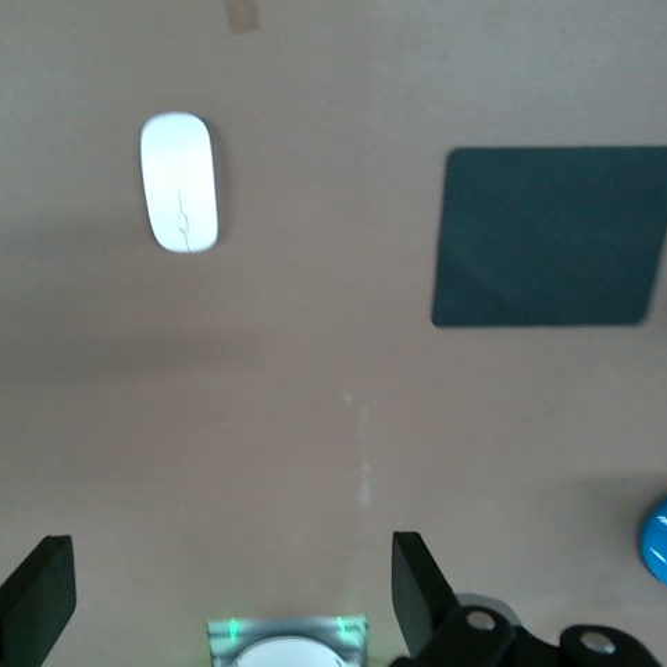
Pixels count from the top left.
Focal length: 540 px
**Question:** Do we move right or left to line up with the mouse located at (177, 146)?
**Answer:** Left.

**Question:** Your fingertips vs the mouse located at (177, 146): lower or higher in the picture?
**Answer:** Lower.

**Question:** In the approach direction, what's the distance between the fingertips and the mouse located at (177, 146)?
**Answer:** 29.6 cm.

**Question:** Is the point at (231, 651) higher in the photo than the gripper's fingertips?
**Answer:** No.

